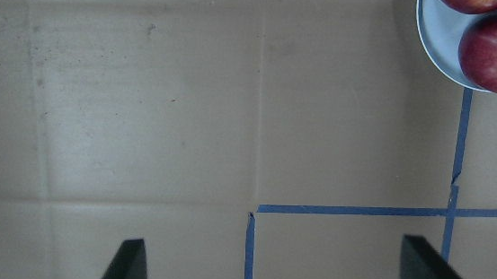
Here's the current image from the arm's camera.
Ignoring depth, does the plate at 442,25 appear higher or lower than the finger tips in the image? higher
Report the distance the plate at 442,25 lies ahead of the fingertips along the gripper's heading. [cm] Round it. roughly 29 centimetres
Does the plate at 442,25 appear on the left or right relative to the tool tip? right
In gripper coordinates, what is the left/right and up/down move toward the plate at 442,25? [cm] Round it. 20 centimetres to the right, 11 centimetres up
